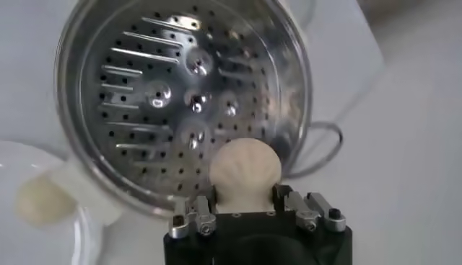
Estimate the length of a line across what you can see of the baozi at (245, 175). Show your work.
Physical size ≈ 7.1 cm
Opposite edges: (209, 175), (281, 175)
Size in the image = 281 − 209 = 72 px
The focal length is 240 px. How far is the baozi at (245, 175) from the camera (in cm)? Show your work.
Depth = focal length × physical size ÷ size in the image = 240 × 7.1 ÷ 72 = 23.7 cm
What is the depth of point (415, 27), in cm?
67.5
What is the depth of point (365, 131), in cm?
59.8
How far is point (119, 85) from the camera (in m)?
0.30
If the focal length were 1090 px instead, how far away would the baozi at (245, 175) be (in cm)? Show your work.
Depth = focal length × physical size ÷ size in the image = 1090 × 7.1 ÷ 72 = 107.5 cm
